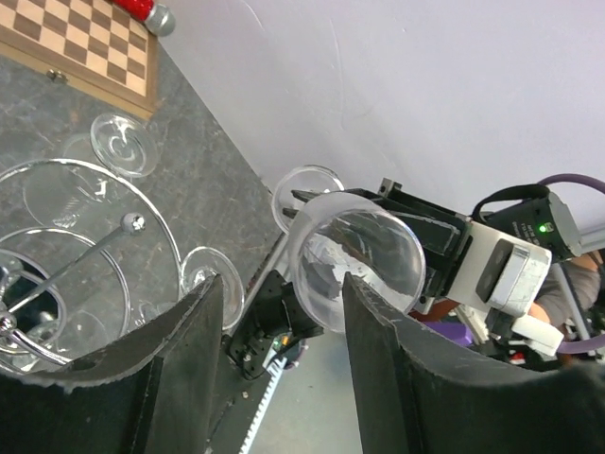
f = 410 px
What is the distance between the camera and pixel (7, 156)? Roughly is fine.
Looks like 47 centimetres.
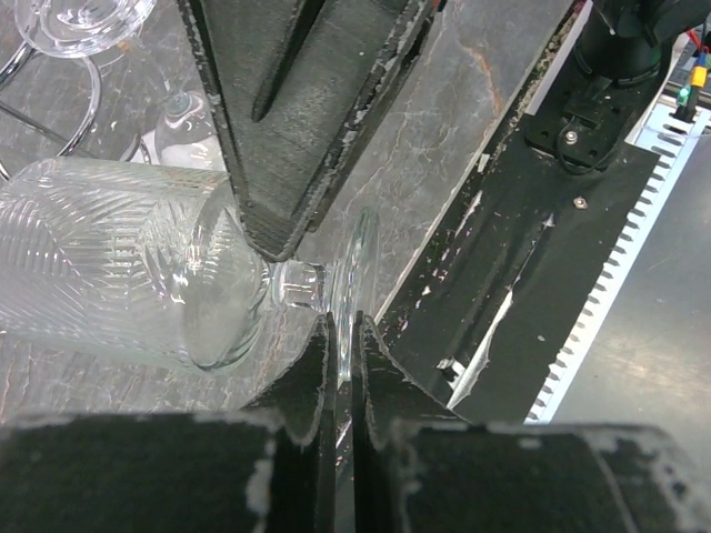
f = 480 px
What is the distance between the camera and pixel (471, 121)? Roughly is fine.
Looks like 42 centimetres.
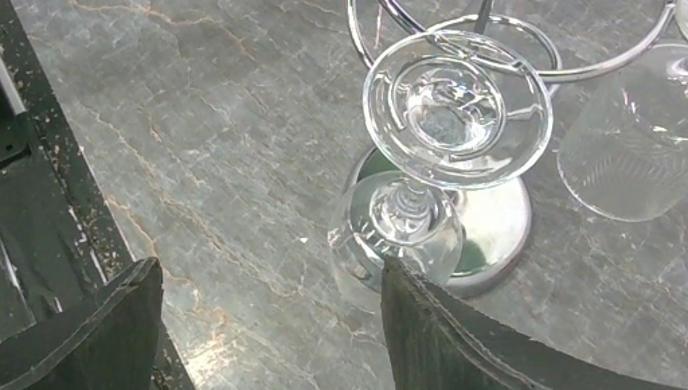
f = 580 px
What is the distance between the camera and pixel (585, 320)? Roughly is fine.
Looks like 44 centimetres.
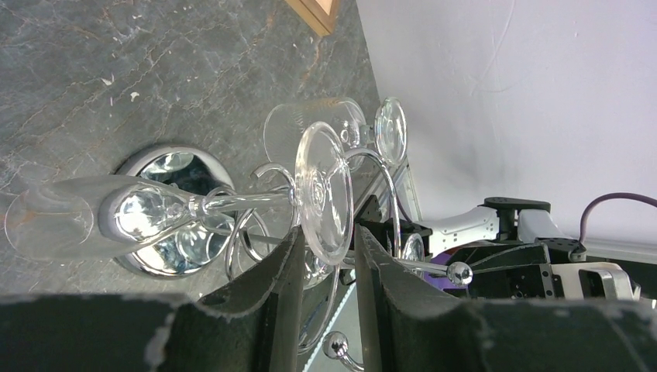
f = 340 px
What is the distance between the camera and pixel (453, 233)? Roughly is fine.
Looks like 64 centimetres.
